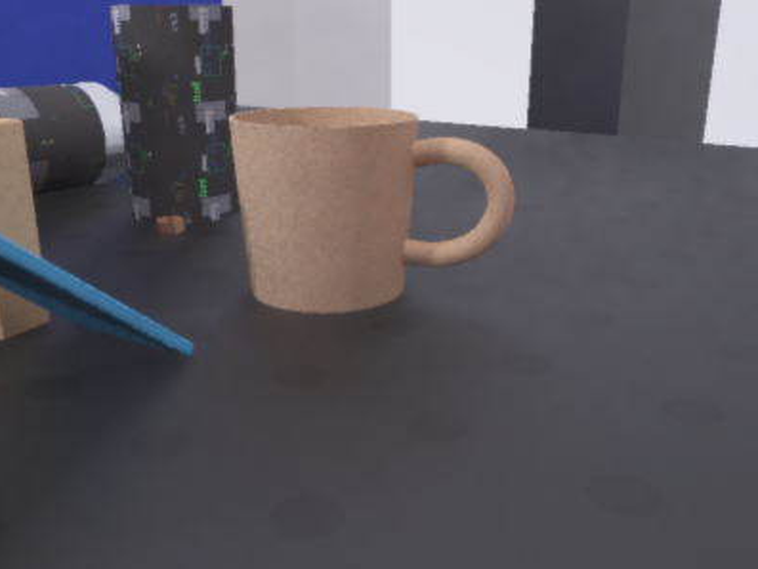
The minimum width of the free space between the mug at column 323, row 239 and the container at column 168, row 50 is 9.7 centimetres.
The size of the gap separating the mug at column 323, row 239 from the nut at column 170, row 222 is 8.7 centimetres.
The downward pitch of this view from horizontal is 18 deg.
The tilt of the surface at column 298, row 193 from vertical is 4 deg.
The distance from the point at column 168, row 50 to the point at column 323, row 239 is 17.7 centimetres.
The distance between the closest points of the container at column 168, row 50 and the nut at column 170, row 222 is 1.0 centimetres.
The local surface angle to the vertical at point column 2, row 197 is 0 deg.
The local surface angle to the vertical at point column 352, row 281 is 5 deg.
